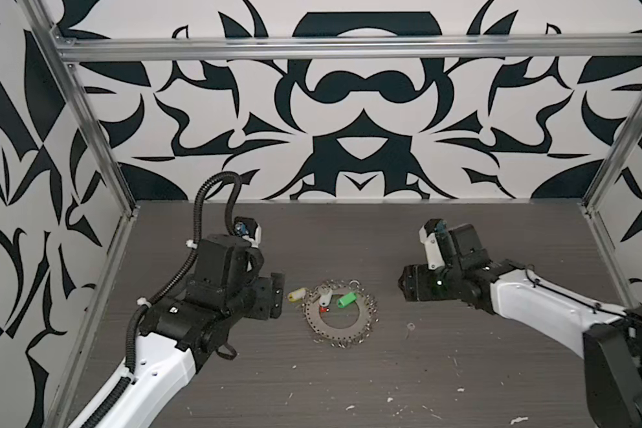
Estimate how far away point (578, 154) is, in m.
1.169
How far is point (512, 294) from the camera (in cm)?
65.5
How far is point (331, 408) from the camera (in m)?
0.905
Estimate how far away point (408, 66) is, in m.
1.008
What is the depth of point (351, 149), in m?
1.155
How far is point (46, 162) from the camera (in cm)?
96.2
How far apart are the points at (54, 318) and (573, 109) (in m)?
1.168
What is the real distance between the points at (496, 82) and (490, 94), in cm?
2.8
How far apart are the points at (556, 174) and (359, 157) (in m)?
0.494
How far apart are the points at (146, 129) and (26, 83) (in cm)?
25.8
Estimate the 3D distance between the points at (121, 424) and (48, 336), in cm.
61.3
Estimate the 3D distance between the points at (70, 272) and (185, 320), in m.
0.616
